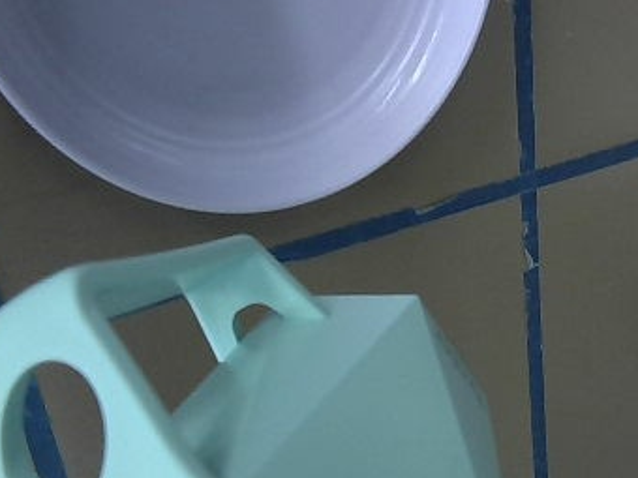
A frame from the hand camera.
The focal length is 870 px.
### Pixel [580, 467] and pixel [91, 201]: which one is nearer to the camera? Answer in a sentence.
Between pixel [580, 467] and pixel [91, 201], the one more in the foreground is pixel [91, 201].

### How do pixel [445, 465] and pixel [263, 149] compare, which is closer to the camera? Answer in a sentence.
Weighing pixel [445, 465] against pixel [263, 149] for camera distance, the nearer is pixel [445, 465].

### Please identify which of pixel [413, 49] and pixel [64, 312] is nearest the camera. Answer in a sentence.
For pixel [413, 49] versus pixel [64, 312], closer to the camera is pixel [64, 312].

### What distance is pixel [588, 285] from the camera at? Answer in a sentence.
The estimated depth of pixel [588, 285] from the camera is 46.0 cm.

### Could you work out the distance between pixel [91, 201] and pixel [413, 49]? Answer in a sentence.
Pixel [91, 201] and pixel [413, 49] are 14.0 cm apart.

